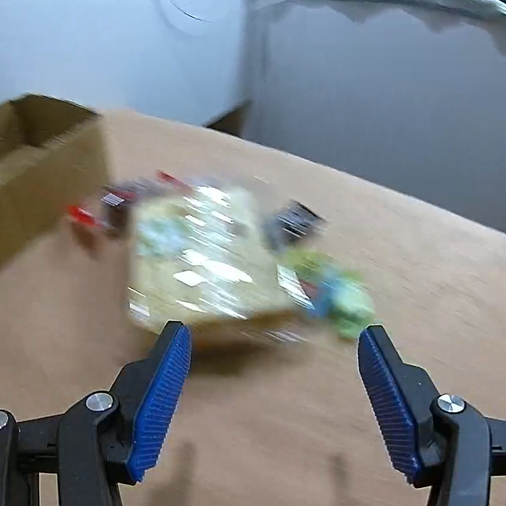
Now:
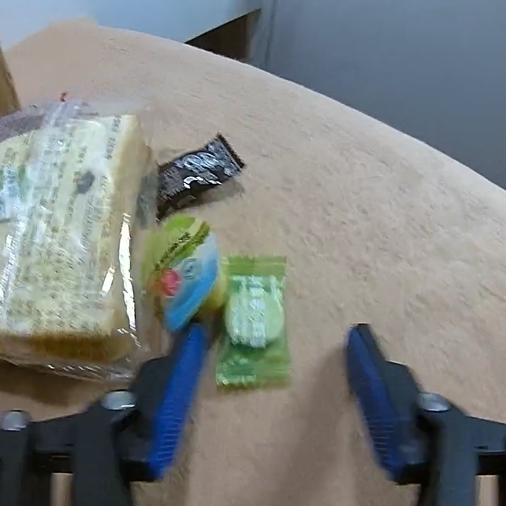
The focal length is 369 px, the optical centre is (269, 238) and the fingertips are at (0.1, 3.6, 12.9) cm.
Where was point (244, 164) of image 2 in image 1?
[325, 220]
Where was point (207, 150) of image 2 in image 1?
[290, 211]
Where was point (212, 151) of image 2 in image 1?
[295, 212]
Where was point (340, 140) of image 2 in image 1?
[367, 201]
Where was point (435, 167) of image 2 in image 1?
[429, 213]
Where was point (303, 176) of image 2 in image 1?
[353, 226]
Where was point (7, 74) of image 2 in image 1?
[108, 152]
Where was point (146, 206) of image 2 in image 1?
[274, 244]
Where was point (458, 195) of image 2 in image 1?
[450, 230]
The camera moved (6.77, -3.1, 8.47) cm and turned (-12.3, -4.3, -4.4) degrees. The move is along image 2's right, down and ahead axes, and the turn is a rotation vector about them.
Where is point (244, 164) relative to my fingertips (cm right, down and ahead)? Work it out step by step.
In image 1: (325, 220)
Lens distortion: small
Corrected for the turn = (325, 220) rotated by (12.3, 4.3, 4.4) degrees = (361, 143)
Shift in x = 361 - 244 = 117 px
Pixels from centre = 361 - 269 = 92 px
Depth = (focal length * move right - pixels from centre * move ahead) / shift = (369 * 6.77 - 92 * 8.47) / 117 = (2498.13 - 779.24) / 117 = 1718.89 / 117 = 14.7 cm
Right of the camera = (x - centre x) * depth / focal length = (244 - 269) * 14.7 / 369 = -1.0 cm
Down from the camera = (y - centre y) * depth / focal length = (164 - 238) * 14.7 / 369 = -2.9 cm
Offset = (right, down, depth) - fingertips = (-1.0, -2.9, 14.7) - (0.1, 3.6, 12.9) = (-1.1, -6.5, 1.8) cm
Between the fingers? no
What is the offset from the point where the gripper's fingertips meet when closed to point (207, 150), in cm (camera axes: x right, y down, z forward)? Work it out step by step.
In image 1: (290, 211)
Lens distortion: small
Corrected for the turn = (290, 211) rotated by (12.3, 4.3, 4.4) degrees = (325, 131)
Shift in x = 325 - 207 = 118 px
Pixels from centre = 325 - 269 = 56 px
Depth = (focal length * move right - pixels from centre * move ahead) / shift = (369 * 6.77 - 56 * 8.47) / 118 = (2498.13 - 474.32) / 118 = 2023.81 / 118 = 17.2 cm
Right of the camera = (x - centre x) * depth / focal length = (207 - 269) * 17.2 / 369 = -2.9 cm
Down from the camera = (y - centre y) * depth / focal length = (150 - 238) * 17.2 / 369 = -4.1 cm
Offset = (right, down, depth) - fingertips = (-2.9, -4.1, 17.2) - (0.1, 3.6, 12.9) = (-3.0, -7.7, 4.3) cm
Between the fingers? no
